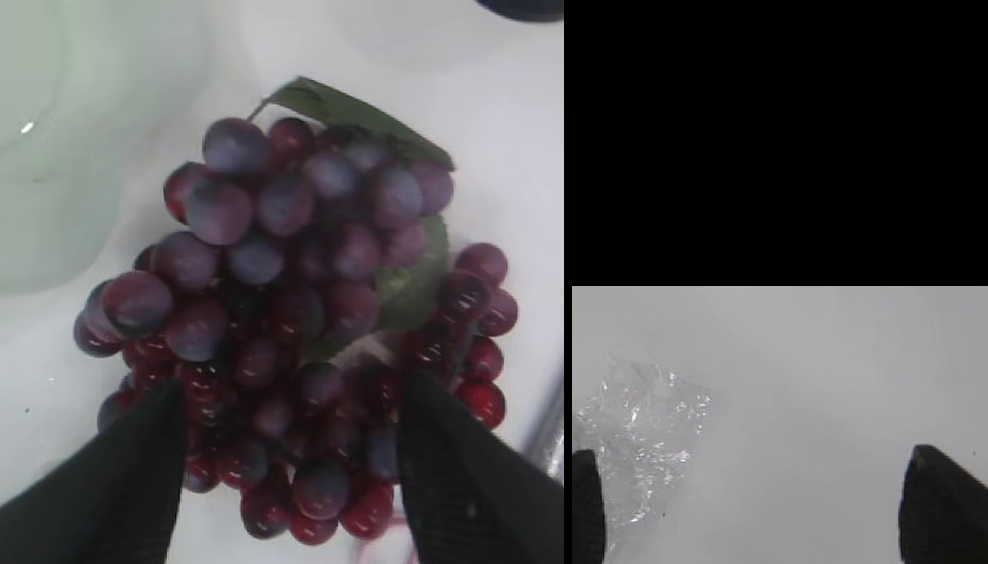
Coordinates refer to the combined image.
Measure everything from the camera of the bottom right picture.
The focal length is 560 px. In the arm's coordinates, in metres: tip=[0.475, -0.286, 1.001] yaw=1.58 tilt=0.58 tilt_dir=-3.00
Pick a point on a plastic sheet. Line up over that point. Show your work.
Plastic sheet: at (642, 425)
Going straight down, the gripper lands at: (774, 444)
Gap right in the picture ≈ -0.082 m
Gap up in the picture ≈ 0.013 m
Picture right, in the arm's axes = (cos(yaw), sin(yaw)) = (cos(1.58), sin(1.58)) = (-0.009, 1.000)
Picture up, in the arm's axes = (-sin(yaw), cos(yaw)) = (-1.000, -0.009)
Move = gap right * picture right + gap up * picture up = -0.082 * (-0.009, 1.000) + 0.013 * (-1.000, -0.009) = (-0.012, -0.082) m
Target = tip + move = (0.475, -0.286) + (-0.012, -0.082) = (0.463, -0.368) m
Length of the move = sqrt((-0.012)^2 + (-0.082)^2) = 0.083 m
Lined up to begin with (within 0.02 m)? 0.083 >= 0.02, so no
